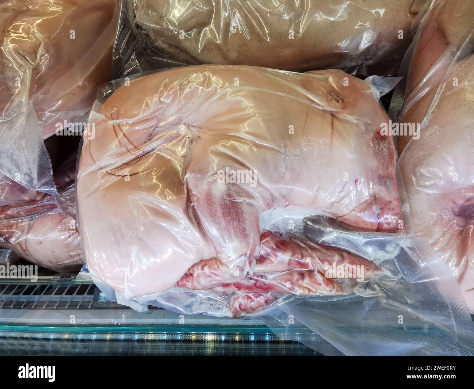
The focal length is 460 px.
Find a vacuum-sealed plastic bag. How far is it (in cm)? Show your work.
Pixel: (229, 177)
Edges: (80, 205), (392, 144)
Size in pixels = sqrt((392 - 80)**2 + (205 - 144)**2) = 318 px
True size ~ 32.0 cm
Distance from the camera = focal length * true size / size in pixels = 460 * 32.0 / 318 = 46.3 cm
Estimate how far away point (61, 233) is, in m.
0.621
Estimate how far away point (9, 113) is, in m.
0.487
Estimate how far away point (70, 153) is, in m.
0.631
